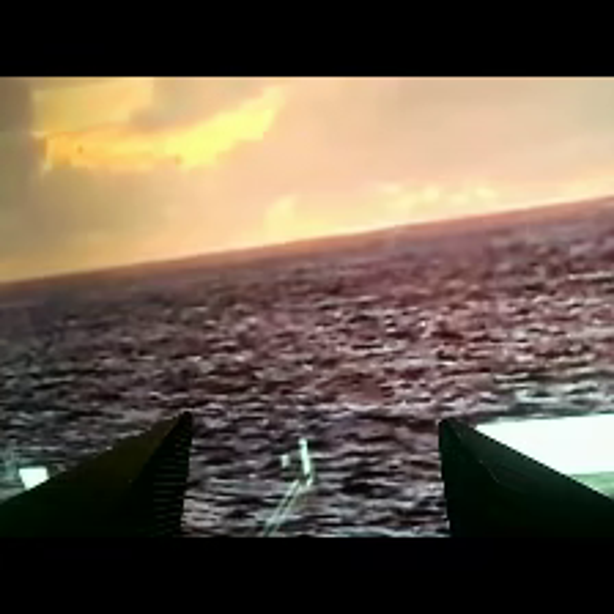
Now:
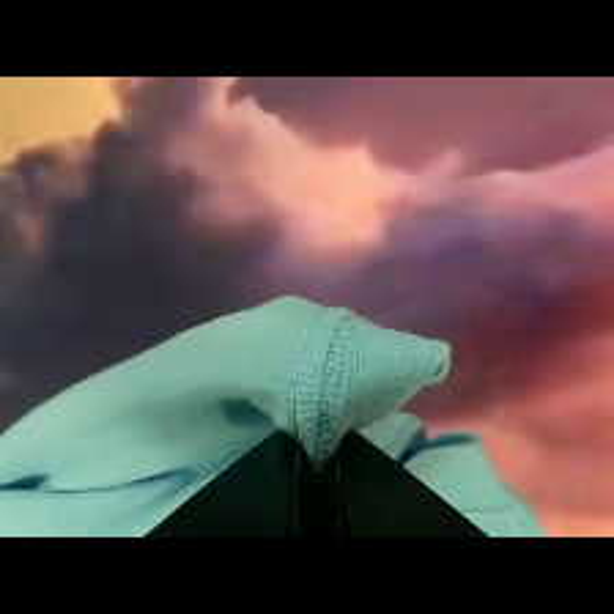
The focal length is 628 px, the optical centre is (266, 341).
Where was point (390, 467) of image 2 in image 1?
on the gripper
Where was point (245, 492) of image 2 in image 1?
on the gripper
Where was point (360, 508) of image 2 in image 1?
on the gripper
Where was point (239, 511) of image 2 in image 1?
on the gripper
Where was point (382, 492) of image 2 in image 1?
on the gripper
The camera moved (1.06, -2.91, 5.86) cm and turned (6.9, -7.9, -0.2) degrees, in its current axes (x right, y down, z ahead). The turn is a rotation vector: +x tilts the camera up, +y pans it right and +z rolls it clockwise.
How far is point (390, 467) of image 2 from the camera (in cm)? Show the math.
Same point in image 1: it moves with the camera, so can't triangulate
Depth ~ 12.8 cm
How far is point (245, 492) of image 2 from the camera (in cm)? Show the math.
Same point in image 1: it moves with the camera, so can't triangulate
Depth ~ 11.6 cm
